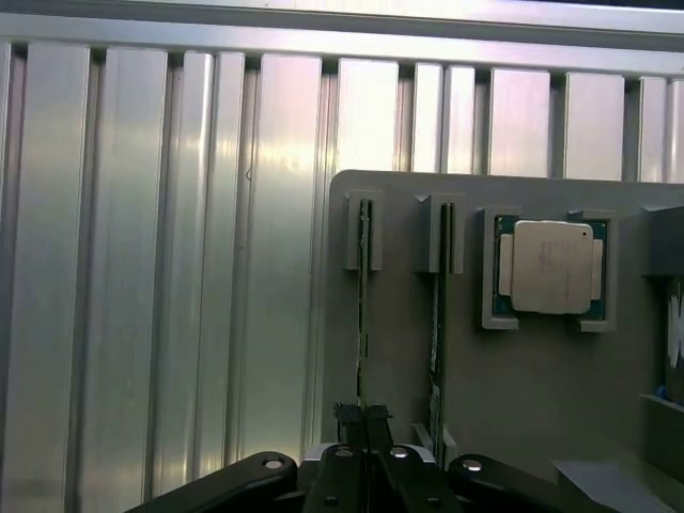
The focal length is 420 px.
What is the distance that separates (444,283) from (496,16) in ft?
0.48

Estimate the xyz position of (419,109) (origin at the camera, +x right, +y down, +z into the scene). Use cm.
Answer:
(4.1, -7.9, 21.8)

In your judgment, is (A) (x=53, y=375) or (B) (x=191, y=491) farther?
(A) (x=53, y=375)

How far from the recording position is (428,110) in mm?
218

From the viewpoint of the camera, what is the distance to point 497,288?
0.20 m

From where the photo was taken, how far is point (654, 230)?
0.675 ft

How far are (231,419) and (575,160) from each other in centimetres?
22.1

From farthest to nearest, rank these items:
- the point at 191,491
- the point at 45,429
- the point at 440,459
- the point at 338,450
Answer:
the point at 45,429 → the point at 440,459 → the point at 338,450 → the point at 191,491

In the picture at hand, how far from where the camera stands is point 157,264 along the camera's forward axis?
0.698 feet

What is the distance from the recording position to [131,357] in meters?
0.21

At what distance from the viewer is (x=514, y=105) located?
218 millimetres

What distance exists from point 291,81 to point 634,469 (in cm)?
26.2

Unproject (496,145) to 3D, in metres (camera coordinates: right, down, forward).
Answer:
(0.080, -0.060, 0.217)

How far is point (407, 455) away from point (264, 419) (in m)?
0.12

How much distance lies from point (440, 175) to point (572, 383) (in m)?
0.12

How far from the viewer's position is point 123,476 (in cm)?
21.0

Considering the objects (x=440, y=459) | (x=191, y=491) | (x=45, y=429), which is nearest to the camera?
(x=191, y=491)

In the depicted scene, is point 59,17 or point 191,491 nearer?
point 191,491

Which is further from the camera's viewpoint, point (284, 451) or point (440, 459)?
point (284, 451)

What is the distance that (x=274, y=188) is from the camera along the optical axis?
0.704 feet

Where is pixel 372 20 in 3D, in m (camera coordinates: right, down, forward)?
(0.016, -0.126, 0.218)

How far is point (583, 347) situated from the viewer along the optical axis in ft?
0.68

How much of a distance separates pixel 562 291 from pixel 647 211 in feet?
0.22
